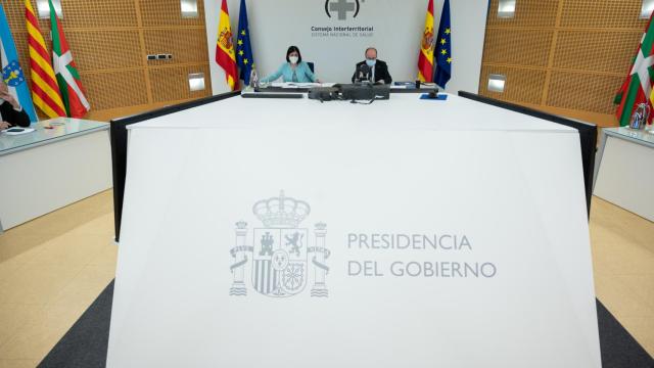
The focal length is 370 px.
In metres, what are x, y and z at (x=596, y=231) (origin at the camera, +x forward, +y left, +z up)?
(3.17, -2.28, -0.40)

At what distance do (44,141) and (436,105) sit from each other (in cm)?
329

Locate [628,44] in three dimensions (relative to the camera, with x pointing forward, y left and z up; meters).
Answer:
(4.94, -3.99, 1.84)

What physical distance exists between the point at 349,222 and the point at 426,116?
551 millimetres

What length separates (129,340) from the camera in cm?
93

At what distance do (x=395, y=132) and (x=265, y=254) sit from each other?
1.66 ft

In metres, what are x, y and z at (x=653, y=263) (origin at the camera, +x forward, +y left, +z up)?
(2.72, -2.38, -0.58)

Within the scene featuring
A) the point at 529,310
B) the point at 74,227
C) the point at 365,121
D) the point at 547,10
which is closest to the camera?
the point at 529,310

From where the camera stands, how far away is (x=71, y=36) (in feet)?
17.1

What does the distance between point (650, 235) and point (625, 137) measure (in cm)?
87

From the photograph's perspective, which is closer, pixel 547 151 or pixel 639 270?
pixel 547 151

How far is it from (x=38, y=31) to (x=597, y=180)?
6.63m

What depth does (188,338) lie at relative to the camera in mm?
922

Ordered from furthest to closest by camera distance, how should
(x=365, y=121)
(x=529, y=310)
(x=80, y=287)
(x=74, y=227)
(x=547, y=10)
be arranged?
1. (x=547, y=10)
2. (x=74, y=227)
3. (x=80, y=287)
4. (x=365, y=121)
5. (x=529, y=310)

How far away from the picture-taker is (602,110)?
17.4ft

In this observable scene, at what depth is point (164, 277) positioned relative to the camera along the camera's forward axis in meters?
0.96

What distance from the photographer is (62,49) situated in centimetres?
495

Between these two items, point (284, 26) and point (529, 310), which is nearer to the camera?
point (529, 310)

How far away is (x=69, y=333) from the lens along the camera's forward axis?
1.98 metres

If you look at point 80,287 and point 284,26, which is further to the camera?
point 284,26

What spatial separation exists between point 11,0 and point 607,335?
6.64 m

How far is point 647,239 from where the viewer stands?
3.03 m

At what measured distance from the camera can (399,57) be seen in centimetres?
589
